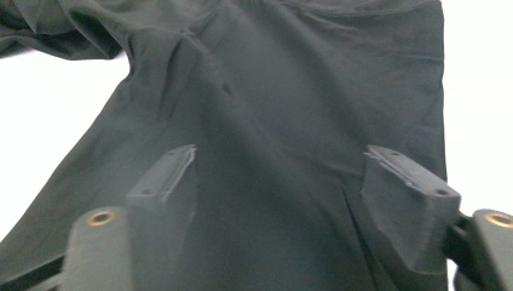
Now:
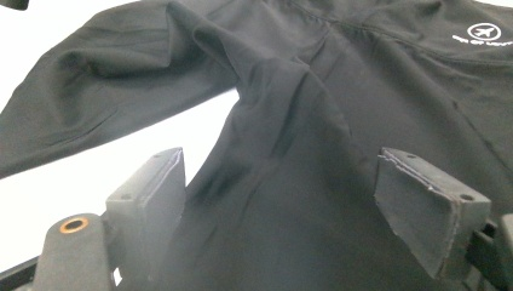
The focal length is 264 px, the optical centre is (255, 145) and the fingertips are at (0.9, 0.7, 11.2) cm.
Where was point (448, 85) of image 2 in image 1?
[328, 37]
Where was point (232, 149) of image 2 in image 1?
[117, 117]
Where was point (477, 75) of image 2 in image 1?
[354, 26]
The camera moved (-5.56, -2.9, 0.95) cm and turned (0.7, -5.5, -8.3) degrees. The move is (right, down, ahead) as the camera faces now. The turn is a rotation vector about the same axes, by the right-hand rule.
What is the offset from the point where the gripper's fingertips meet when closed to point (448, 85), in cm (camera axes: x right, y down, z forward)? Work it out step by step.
Match in image 1: (328, 37)
Lens distortion: small
Corrected for the turn = (328, 37) rotated by (-0.7, 5.5, 8.3) degrees = (371, 51)
Disparity in x = 371 - 448 = -77 px
Pixels from centre = 371 - 255 = 116 px
Depth = (focal length * move right - pixels from centre * move ahead) / disparity = (264 * (-5.56) - 116 * 0.95) / (-77) = (-1467.84 - 110.2) / (-77) = -1578.04 / (-77) = 20.5 cm
Right of the camera = (x - centre x) * depth / focal length = (448 - 255) * 20.5 / 264 = 15.0 cm
Down from the camera = (y - centre y) * depth / focal length = (85 - 145) * 20.5 / 264 = -4.7 cm
Offset = (right, down, depth) - fingertips = (15.0, -4.7, 20.5) - (0.9, 0.7, 11.2) = (14.1, -5.4, 9.3) cm
If I closed now, would that point be between the fingertips? no
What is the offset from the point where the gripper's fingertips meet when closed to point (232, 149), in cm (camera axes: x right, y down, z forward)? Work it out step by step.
Match in image 1: (117, 117)
Lens distortion: small
Corrected for the turn = (117, 117) rotated by (-0.7, 5.5, 8.3) degrees = (153, 104)
Disparity in x = 153 - 232 = -79 px
Pixels from centre = 153 - 255 = -102 px
Depth = (focal length * move right - pixels from centre * move ahead) / disparity = (264 * (-5.56) - (-102) * 0.95) / (-79) = (-1467.84 - (-96.9)) / (-79) = -1370.94 / (-79) = 17.4 cm
Right of the camera = (x - centre x) * depth / focal length = (232 - 255) * 17.4 / 264 = -1.5 cm
Down from the camera = (y - centre y) * depth / focal length = (149 - 145) * 17.4 / 264 = 0.3 cm
Offset = (right, down, depth) - fingertips = (-1.5, 0.3, 17.4) - (0.9, 0.7, 11.2) = (-2.4, -0.4, 6.2) cm
If I closed now, would that point be between the fingertips? no
